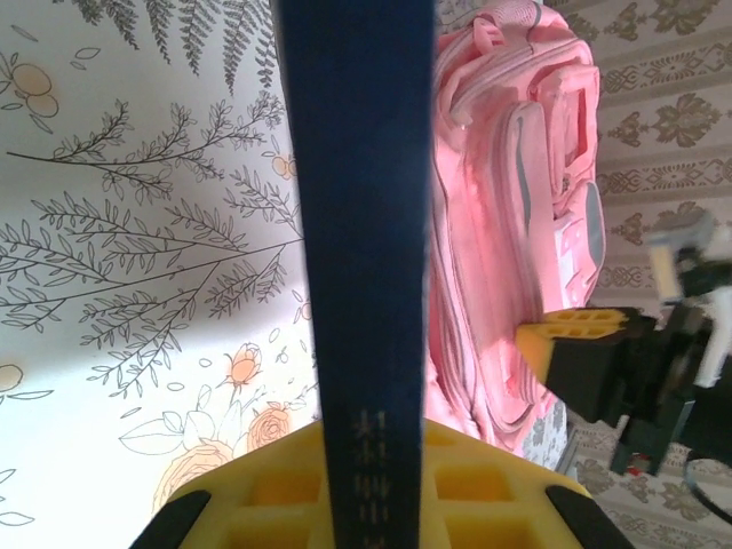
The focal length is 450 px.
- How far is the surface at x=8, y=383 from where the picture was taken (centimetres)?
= 13.7
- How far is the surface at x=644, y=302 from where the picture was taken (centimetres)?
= 64.0
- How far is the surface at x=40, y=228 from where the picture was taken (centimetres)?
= 14.4
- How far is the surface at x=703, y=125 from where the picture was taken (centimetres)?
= 56.6
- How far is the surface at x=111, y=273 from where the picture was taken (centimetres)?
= 16.1
